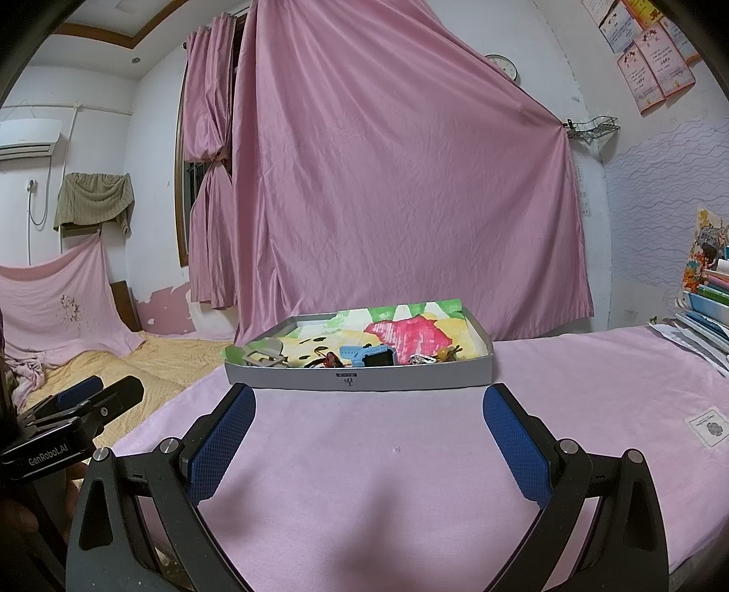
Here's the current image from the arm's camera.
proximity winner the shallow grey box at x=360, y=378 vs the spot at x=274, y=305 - The shallow grey box at x=360, y=378.
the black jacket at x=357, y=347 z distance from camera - No black jacket visible.
